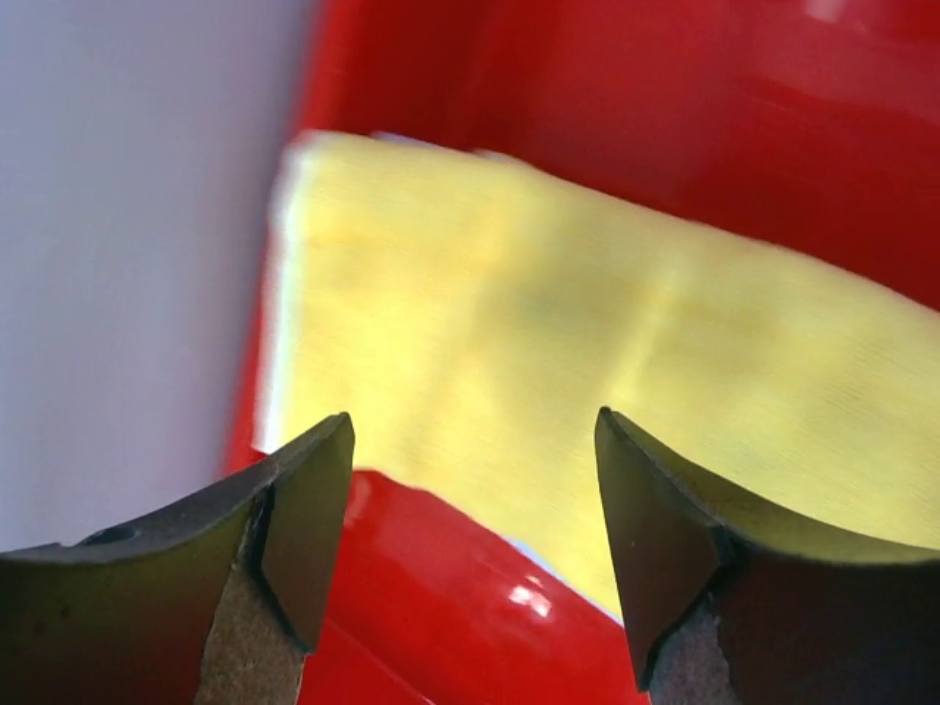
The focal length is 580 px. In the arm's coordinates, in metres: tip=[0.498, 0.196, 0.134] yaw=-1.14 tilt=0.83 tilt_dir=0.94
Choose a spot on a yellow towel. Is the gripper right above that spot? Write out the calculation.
Yellow towel: at (464, 301)
Spot straight below the gripper: (544, 386)
Error right in the image: about -0.025 m
Error up in the image: about 0.028 m
Image right, in the arm's axes = (cos(yaw), sin(yaw)) = (cos(-1.14), sin(-1.14)) = (0.418, -0.909)
Image up, in the arm's axes = (-sin(yaw), cos(yaw)) = (0.909, 0.418)
Move = error right * image right + error up * image up = -0.025 * (0.418, -0.909) + 0.028 * (0.909, 0.418) = (0.015, 0.034) m
Target = tip + move = (0.498, 0.196) + (0.015, 0.034) = (0.513, 0.230) m
Distance to move = sqrt(0.015^2 + 0.034^2) = 0.037 m
Lined up (within 0.02 m)? 0.037 >= 0.02, so no
